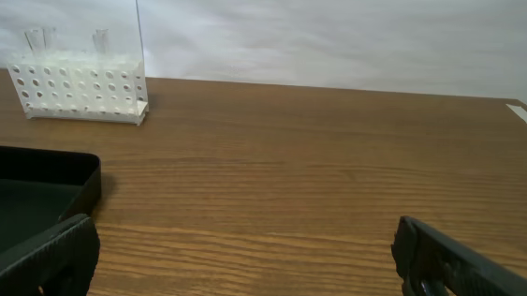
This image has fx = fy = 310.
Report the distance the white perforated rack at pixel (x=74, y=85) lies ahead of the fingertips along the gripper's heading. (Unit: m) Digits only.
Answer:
0.345
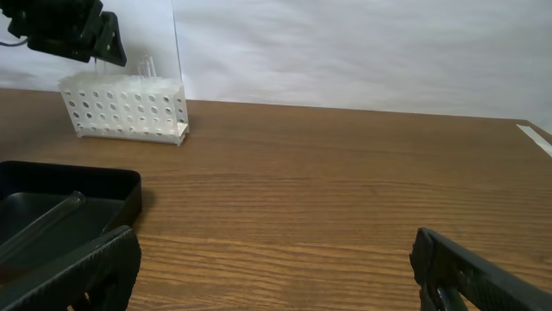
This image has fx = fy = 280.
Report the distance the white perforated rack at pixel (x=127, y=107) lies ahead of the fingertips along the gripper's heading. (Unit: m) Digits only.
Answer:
0.345
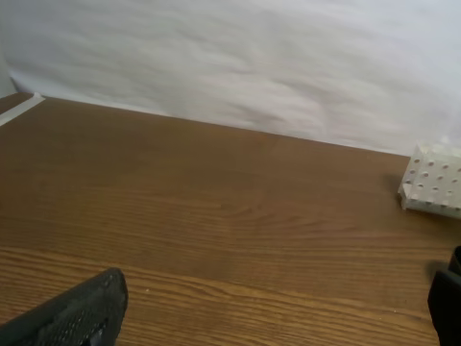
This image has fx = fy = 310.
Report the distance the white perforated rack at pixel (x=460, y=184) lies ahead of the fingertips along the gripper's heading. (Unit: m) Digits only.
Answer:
0.343
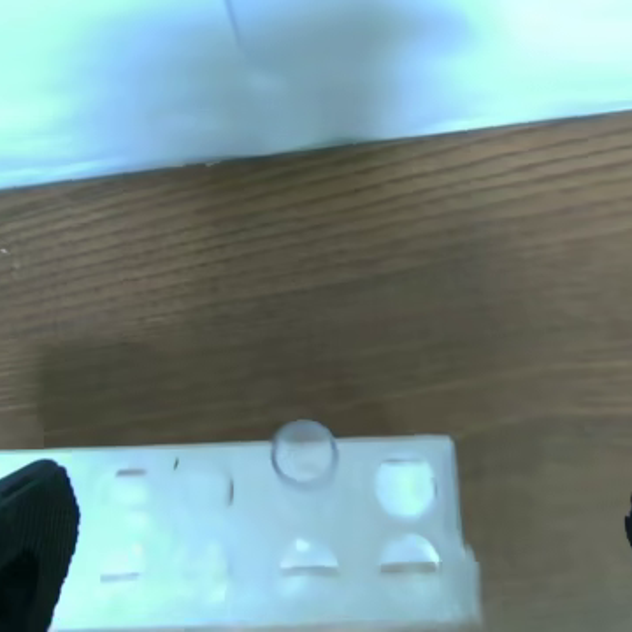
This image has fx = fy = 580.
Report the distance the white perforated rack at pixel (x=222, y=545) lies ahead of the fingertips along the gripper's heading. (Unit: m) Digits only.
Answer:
0.050
